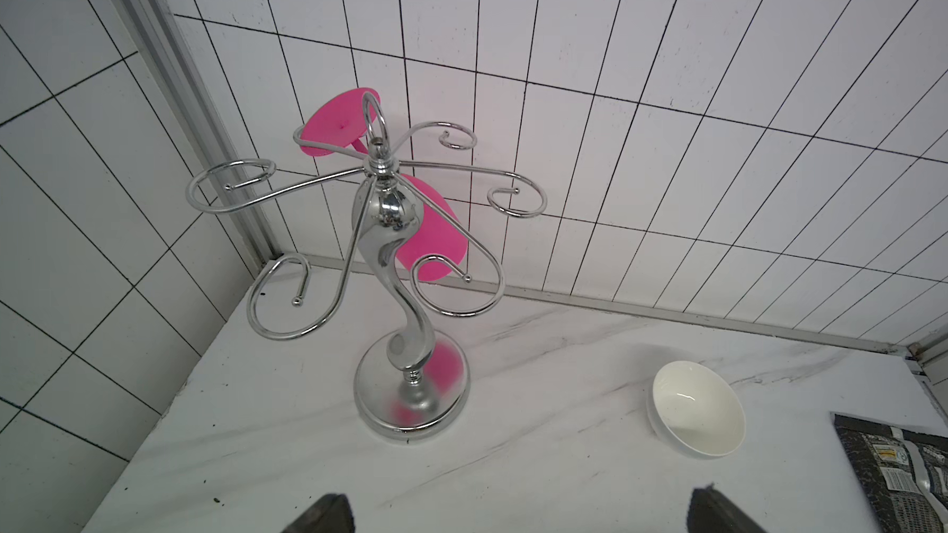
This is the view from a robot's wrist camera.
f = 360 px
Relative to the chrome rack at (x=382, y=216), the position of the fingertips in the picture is lower.
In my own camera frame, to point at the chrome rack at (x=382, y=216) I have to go up.
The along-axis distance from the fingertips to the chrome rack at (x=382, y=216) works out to 19.6 centimeters.
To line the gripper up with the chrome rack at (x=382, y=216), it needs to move 9.0 centimeters to the left.
